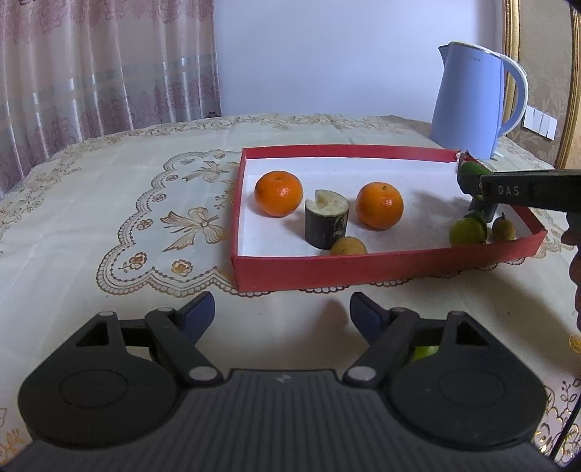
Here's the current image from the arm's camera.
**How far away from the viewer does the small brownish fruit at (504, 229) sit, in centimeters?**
The camera is 20.3 centimeters from the small brownish fruit at (504, 229).

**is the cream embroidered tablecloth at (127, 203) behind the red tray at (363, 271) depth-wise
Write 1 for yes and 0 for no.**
1

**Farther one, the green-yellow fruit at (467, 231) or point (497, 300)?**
Looks like the green-yellow fruit at (467, 231).

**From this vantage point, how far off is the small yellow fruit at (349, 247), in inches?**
Its depth is about 7.1 inches.

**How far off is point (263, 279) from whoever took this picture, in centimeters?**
About 17.1 centimeters from the camera.

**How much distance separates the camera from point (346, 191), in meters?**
It's roughly 0.285 meters from the lens.

